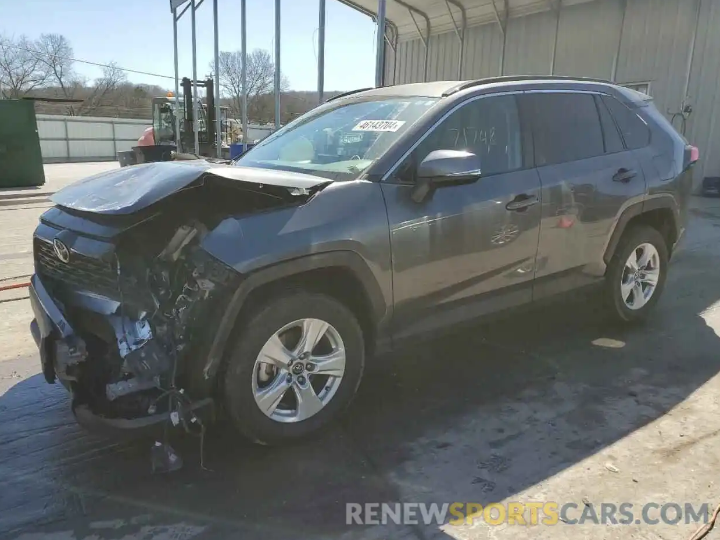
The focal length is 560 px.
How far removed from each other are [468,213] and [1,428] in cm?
289

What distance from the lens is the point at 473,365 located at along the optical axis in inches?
154

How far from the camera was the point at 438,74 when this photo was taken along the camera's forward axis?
19183 millimetres

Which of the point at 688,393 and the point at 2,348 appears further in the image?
the point at 2,348

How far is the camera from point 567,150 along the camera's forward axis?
12.7ft

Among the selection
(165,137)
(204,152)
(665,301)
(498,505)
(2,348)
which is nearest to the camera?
(498,505)

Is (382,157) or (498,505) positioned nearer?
(498,505)

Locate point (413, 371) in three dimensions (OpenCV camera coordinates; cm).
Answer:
(37, 70, 381)

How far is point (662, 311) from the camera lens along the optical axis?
502 centimetres

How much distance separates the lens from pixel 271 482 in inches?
103

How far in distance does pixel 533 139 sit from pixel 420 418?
1.98m

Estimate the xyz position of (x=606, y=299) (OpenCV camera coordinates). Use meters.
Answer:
(1.94, 0.23, 4.37)

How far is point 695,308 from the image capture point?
201 inches

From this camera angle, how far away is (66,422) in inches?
124

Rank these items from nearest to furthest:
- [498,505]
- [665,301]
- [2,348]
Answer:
[498,505] → [2,348] → [665,301]

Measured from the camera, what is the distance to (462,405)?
336 cm

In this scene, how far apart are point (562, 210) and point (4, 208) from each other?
1109cm

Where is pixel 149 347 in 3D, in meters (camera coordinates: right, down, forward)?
(-0.98, 0.36, 2.58)

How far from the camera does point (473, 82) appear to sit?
363 centimetres

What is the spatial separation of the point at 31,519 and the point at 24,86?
67565 mm

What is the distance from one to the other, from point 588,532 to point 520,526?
0.90 ft

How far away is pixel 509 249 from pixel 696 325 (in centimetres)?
229
